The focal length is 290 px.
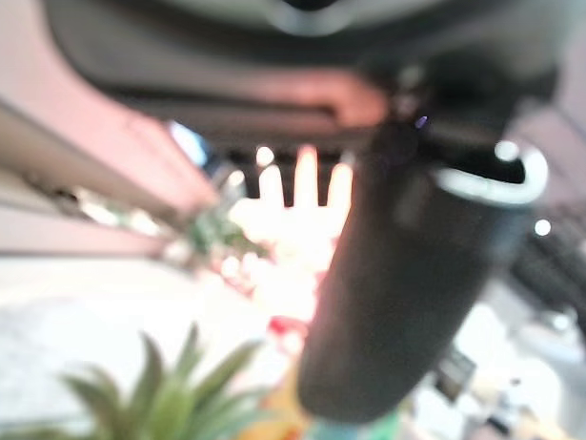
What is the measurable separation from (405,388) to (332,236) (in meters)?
0.047

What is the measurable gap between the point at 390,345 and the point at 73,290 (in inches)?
53.80

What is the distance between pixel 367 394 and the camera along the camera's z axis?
7.5 cm

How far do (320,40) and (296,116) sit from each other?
15mm

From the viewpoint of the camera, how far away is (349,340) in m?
0.071

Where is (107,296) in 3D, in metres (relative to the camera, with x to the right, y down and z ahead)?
(-0.778, 0.322, 1.241)

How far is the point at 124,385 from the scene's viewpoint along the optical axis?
80.3cm

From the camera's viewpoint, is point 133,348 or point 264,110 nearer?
point 264,110

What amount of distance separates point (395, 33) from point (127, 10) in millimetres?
42

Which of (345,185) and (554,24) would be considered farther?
(345,185)

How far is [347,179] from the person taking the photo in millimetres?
80

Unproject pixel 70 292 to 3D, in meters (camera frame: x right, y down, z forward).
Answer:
(-0.812, 0.267, 1.090)

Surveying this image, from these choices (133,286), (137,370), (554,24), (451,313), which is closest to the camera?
(554,24)

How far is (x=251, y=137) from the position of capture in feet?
0.204

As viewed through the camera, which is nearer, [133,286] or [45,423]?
[45,423]

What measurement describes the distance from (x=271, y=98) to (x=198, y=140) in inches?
0.92

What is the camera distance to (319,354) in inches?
3.13

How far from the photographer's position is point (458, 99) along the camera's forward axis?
0.046 m

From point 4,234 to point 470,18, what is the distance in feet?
4.642

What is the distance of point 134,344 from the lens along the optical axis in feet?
3.402

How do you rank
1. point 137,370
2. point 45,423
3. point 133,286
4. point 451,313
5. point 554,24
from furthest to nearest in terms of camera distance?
point 133,286 → point 137,370 → point 45,423 → point 451,313 → point 554,24

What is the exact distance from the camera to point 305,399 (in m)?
0.087

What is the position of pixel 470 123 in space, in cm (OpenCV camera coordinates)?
(3.0, -1.6, 4.8)
